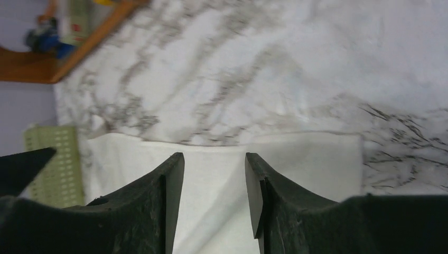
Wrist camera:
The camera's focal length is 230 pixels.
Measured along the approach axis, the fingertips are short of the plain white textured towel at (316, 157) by 1.9 cm.
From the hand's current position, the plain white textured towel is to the right.
